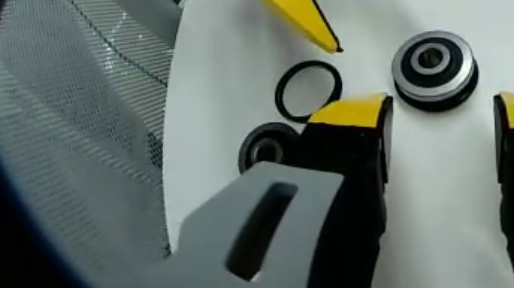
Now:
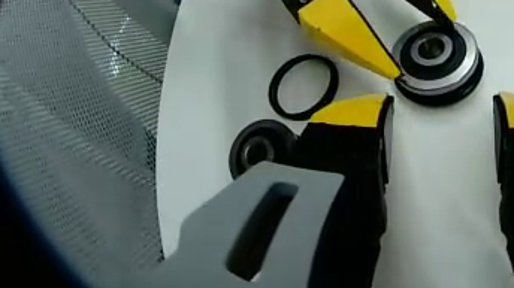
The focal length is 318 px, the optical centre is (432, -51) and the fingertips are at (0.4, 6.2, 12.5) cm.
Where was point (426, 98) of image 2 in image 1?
[425, 104]
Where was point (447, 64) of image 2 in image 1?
[445, 73]
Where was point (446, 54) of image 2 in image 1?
[443, 63]
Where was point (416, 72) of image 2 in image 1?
[415, 80]
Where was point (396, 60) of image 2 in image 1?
[397, 68]
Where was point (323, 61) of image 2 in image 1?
[326, 68]
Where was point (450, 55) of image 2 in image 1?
[448, 65]
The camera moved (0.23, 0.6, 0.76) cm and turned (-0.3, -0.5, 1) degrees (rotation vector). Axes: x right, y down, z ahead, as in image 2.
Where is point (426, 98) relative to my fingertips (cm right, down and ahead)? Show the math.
Match in image 1: (425, 104)
Lens distortion: too large to triangulate
Depth ≈ 12.8 cm
Right of the camera ≈ -0.3 cm
Down from the camera ≈ 6.5 cm
From the fingertips = (right, down, depth) - fingertips = (-0.3, 6.5, 12.8) - (0.4, 6.2, 12.5) = (-0.7, 0.3, 0.3) cm
Between the fingers? yes
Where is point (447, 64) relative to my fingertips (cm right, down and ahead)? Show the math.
Match in image 1: (445, 73)
Lens distortion: small
Corrected for the turn = (445, 73) rotated by (0.3, 0.5, -1) degrees = (450, 71)
Parallax in y = 71 - 64 = 7 px, too small to triangulate
Depth ≈ 13.1 cm
Right of the camera ≈ 0.6 cm
Down from the camera ≈ 5.0 cm
From the fingertips = (right, down, depth) - fingertips = (0.6, 5.0, 13.1) - (0.4, 6.2, 12.5) = (0.2, -1.2, 0.6) cm
Between the fingers? maybe
